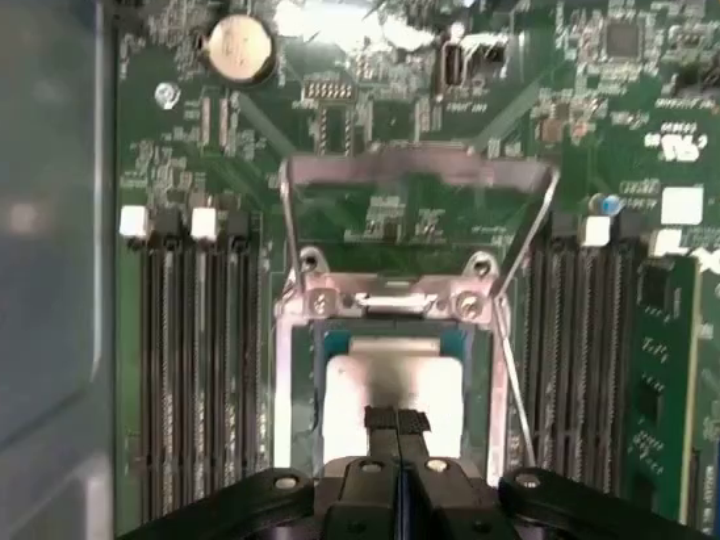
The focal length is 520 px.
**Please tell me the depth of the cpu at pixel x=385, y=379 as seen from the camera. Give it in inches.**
6.4 in

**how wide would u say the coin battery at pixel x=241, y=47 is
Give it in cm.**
2.1 cm

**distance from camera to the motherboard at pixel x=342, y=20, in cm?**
16.7 cm

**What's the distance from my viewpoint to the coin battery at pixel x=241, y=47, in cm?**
16.1 cm

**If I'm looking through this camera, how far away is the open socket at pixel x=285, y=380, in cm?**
17.0 cm

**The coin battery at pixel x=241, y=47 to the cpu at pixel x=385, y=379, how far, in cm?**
11.3 cm

